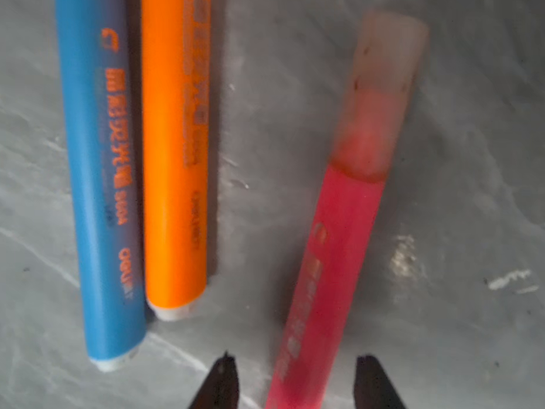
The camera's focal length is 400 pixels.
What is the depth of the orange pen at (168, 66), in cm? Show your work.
Real size ≈ 1.5 cm
Edge pixels: (141, 66), (210, 66)
Apparent size = 210 − 141 = 69 px
Depth = focal length × real size / apparent size = 400 × 1.5 / 69 = 8.7 cm
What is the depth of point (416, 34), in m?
0.092
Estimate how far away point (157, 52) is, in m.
0.088
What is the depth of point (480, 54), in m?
0.099
